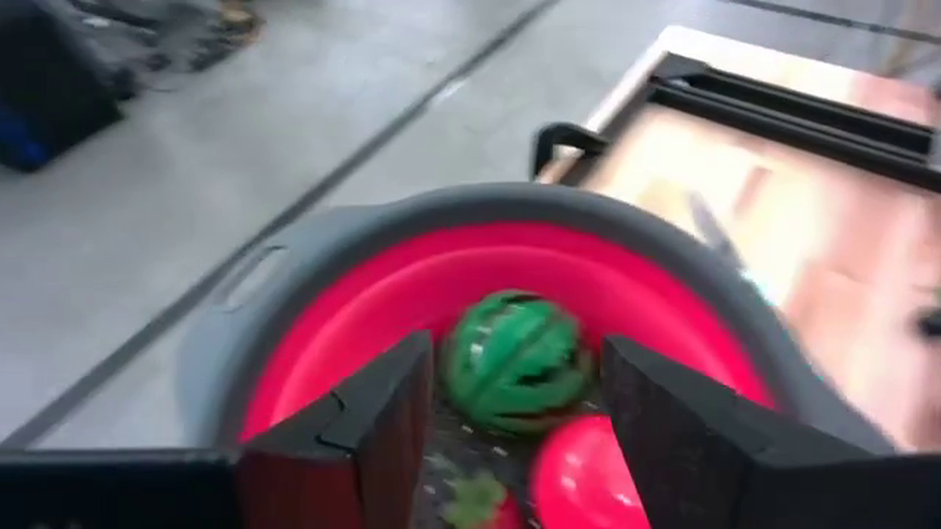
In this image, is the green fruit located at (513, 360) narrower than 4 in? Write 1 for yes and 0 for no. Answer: 1
